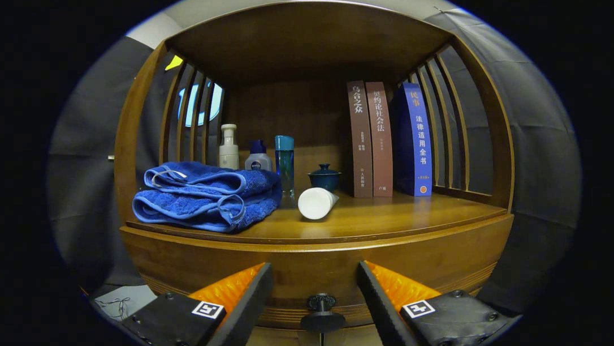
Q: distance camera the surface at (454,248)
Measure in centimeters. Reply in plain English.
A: In this image, the depth of the surface at (454,248) is roughly 12.8 cm.
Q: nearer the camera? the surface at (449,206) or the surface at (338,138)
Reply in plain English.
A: Depth-wise, of the surface at (449,206) and the surface at (338,138), the nearer is the surface at (449,206).
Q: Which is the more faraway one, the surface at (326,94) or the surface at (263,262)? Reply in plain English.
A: Of the surface at (326,94) and the surface at (263,262), the one sitting further away is the surface at (326,94).
